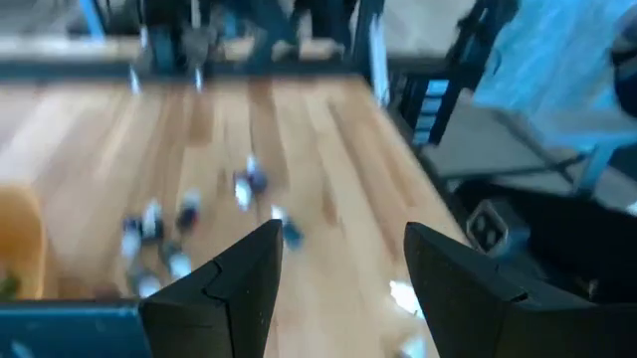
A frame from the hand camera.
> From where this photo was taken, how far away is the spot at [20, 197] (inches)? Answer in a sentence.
The estimated depth of the spot at [20, 197] from the camera is 10.4 in.
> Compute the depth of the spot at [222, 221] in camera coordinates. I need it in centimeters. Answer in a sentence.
The spot at [222, 221] has a depth from the camera of 35.3 cm.
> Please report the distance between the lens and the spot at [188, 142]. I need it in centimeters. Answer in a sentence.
The spot at [188, 142] has a depth from the camera of 45.4 cm.
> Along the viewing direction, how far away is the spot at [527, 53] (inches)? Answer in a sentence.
The spot at [527, 53] lies at roughly 94.6 in from the camera.
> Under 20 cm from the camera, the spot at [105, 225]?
No.
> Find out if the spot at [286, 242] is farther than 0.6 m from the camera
No.
